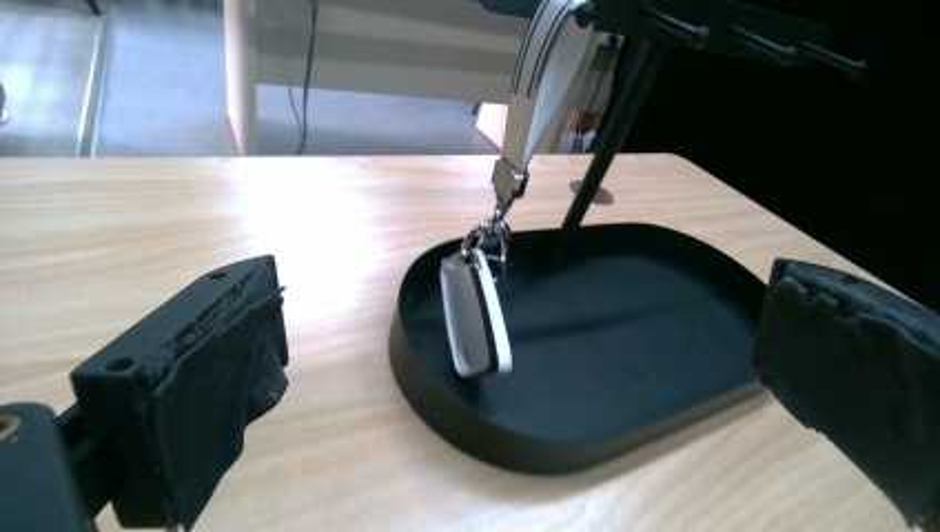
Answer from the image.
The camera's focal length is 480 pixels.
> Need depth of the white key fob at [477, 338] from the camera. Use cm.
24.2 cm.
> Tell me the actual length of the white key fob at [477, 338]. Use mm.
Somewhere around 63 mm.
